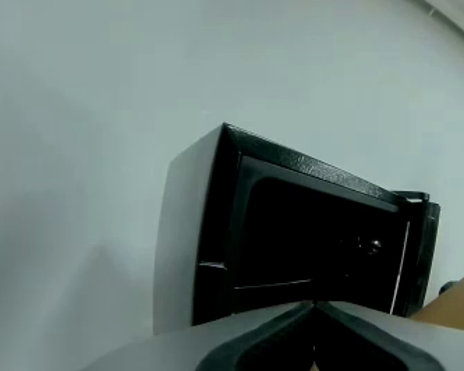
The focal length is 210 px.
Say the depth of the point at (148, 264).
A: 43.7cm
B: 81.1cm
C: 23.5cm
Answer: B
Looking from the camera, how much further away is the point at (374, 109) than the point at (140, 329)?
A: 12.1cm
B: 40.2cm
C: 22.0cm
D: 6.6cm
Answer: A
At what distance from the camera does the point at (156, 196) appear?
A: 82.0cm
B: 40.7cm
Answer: A
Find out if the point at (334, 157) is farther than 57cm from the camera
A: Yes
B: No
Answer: A
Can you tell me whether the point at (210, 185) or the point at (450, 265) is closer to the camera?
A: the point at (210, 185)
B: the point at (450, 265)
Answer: A
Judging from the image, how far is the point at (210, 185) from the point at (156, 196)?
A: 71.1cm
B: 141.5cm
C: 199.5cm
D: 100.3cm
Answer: A
